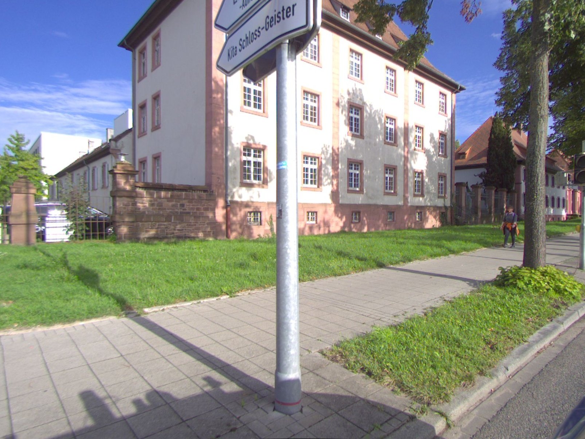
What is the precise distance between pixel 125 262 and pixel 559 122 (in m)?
27.0

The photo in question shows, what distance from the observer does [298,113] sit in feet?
8.72

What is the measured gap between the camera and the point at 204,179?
16.2 m

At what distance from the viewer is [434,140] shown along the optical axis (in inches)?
1109

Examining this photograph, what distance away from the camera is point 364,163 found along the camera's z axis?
22517 mm

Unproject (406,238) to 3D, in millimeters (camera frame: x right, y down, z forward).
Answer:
(4437, 711, 13912)

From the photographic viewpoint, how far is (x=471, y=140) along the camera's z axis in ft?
161

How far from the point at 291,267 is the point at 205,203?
806 centimetres

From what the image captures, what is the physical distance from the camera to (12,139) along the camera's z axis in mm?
31977

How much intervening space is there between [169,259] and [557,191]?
60755mm

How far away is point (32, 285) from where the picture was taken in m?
6.25

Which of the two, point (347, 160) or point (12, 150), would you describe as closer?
point (347, 160)

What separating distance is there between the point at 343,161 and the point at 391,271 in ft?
45.2

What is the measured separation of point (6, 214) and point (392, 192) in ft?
66.9

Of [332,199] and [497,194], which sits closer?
[332,199]

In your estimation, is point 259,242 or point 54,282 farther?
point 259,242

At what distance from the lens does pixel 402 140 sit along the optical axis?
25.2m

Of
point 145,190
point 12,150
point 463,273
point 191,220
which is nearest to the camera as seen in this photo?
point 463,273

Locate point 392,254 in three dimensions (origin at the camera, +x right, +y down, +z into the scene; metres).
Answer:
(2.76, 0.94, 9.92)

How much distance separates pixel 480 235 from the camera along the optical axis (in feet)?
53.5

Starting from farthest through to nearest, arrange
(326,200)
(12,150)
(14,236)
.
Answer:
1. (12,150)
2. (326,200)
3. (14,236)

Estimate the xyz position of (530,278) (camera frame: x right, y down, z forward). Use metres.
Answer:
(4.14, 0.98, 6.18)

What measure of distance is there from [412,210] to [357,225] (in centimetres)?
631
